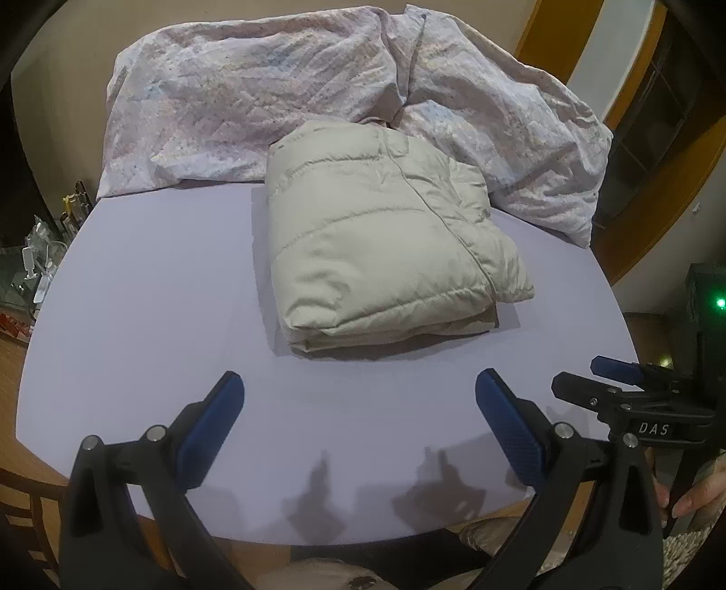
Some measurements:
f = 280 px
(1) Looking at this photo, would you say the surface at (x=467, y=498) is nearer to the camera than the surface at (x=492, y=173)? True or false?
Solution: True
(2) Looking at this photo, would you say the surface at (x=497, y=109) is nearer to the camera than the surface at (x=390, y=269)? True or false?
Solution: False
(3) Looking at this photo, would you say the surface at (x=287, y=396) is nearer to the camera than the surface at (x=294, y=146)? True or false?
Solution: True
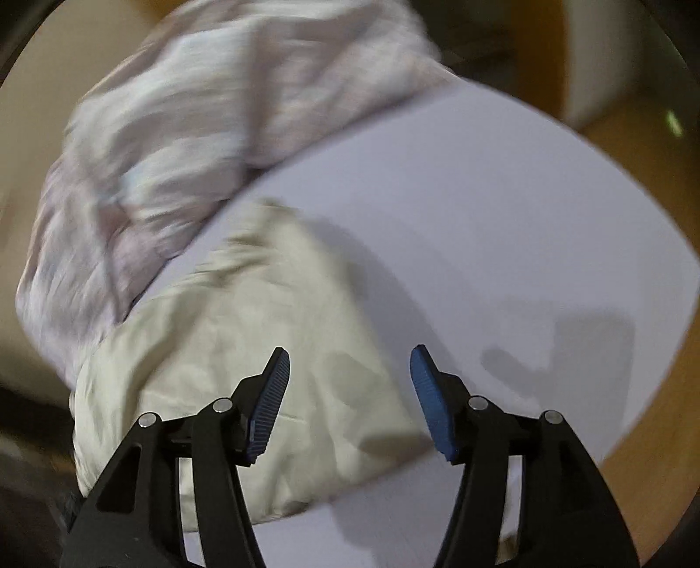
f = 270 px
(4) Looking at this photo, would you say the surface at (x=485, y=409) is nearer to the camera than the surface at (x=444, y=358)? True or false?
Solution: True
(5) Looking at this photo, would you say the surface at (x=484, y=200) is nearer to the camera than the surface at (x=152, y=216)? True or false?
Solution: True
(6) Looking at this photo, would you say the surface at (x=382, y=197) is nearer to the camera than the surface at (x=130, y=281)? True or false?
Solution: True
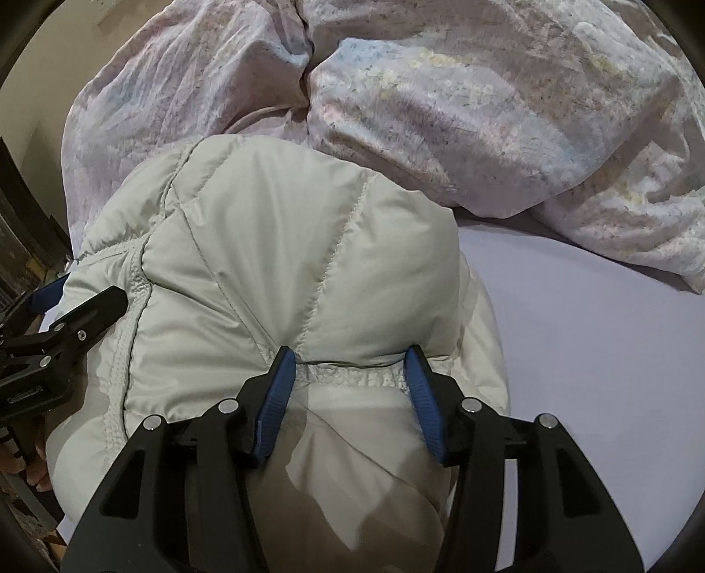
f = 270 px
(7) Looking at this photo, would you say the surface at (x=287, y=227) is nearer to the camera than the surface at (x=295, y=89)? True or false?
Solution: True
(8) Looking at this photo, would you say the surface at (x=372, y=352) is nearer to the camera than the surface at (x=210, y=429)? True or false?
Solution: False
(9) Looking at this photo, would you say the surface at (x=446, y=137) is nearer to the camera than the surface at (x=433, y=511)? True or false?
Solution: False
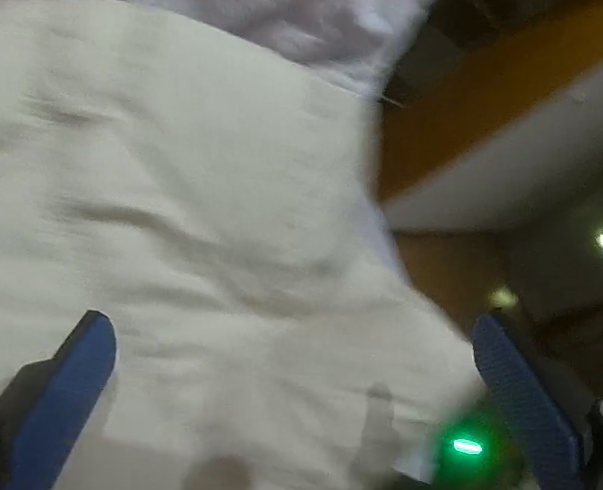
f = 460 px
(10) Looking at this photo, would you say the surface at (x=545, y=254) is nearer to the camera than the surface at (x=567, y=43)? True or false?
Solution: False
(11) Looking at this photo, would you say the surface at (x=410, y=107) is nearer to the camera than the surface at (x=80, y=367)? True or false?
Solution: False
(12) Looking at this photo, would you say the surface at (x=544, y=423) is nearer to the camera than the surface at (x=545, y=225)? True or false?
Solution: True
